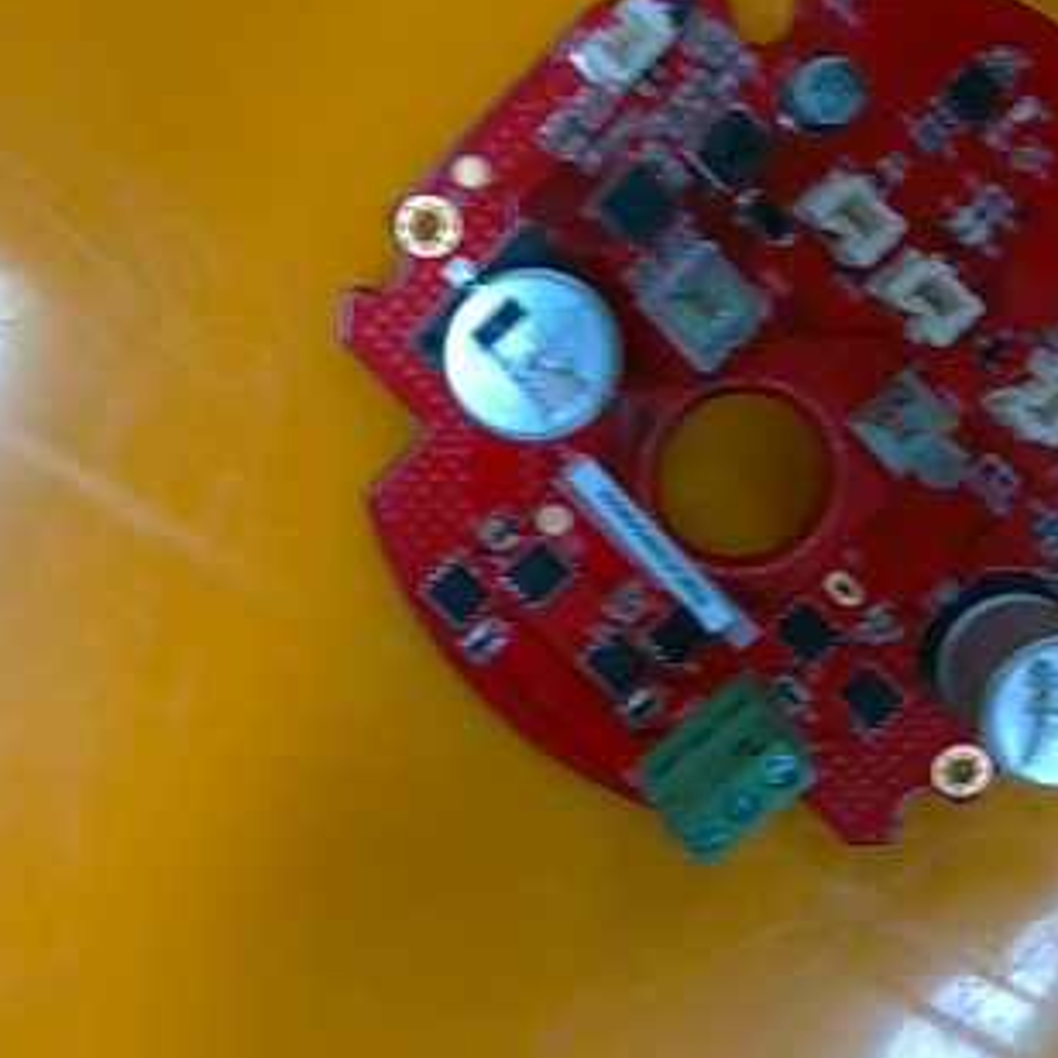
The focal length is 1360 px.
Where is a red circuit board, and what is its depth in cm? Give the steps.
Position in the image: (1015, 204)
Edges: (536, 63), (966, 586)
Apparent size = sqrt((966 - 536)^2 + (586 - 63)^2) = 677 px
Physical size ≈ 7.1 cm
Distance from the camera = focal length * physical size / apparent size = 1360 * 7.1 / 677 = 14.3 cm
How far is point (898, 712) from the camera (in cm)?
14.8
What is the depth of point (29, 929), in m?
0.151
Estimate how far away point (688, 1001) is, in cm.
15.9
